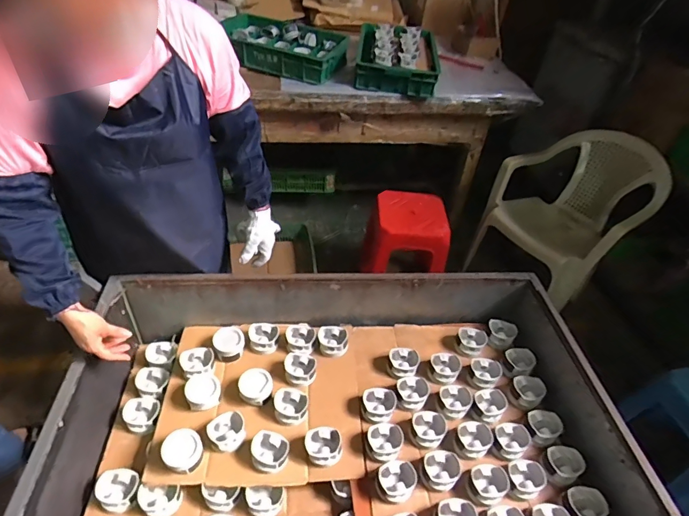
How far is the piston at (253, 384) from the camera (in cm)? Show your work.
Opposite edges: (255, 367), (255, 405)
Physical span ≈ 8.9 cm
Apparent span = 405 - 367 = 38 px
Focal length ≈ 420 px
Distance = focal length * physical span / apparent span = 420 * 8.9 / 38 = 98.4 cm
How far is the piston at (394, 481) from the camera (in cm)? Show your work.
Opposite edges: (396, 459), (396, 503)
Physical span ≈ 9.1 cm
Apparent span = 503 - 459 = 44 px
Distance = focal length * physical span / apparent span = 420 * 9.1 / 44 = 86.9 cm
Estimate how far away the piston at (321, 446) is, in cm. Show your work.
Opposite edges: (323, 426), (323, 467)
Physical span ≈ 8.9 cm
Apparent span = 467 - 426 = 41 px
Distance = focal length * physical span / apparent span = 420 * 8.9 / 41 = 91.2 cm
